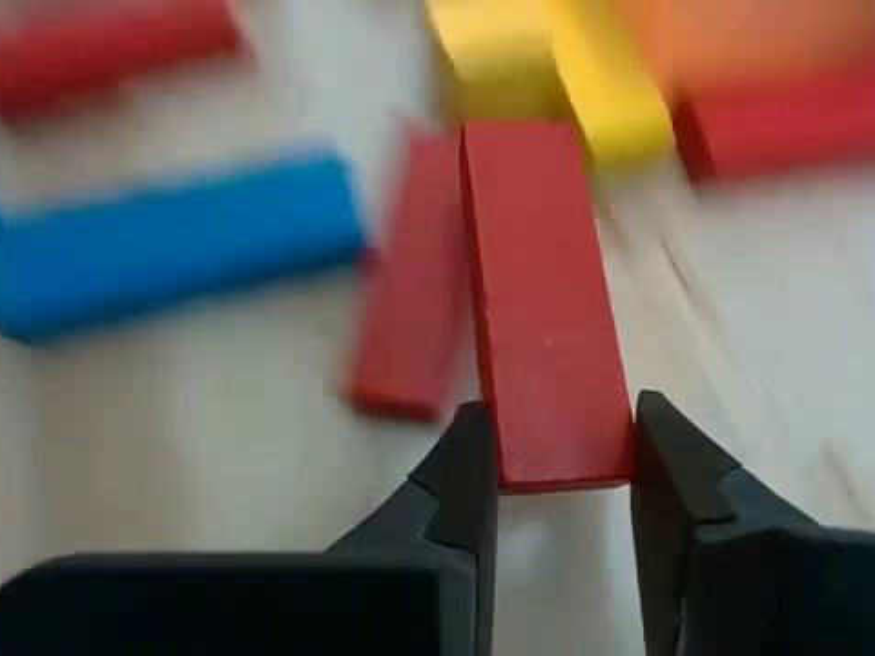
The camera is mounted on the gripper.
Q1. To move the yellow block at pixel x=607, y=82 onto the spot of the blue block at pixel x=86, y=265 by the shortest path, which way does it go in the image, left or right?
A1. left

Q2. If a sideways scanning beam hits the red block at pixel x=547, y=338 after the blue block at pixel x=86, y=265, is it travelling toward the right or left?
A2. right

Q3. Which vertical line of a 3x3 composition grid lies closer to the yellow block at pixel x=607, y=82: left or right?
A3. right

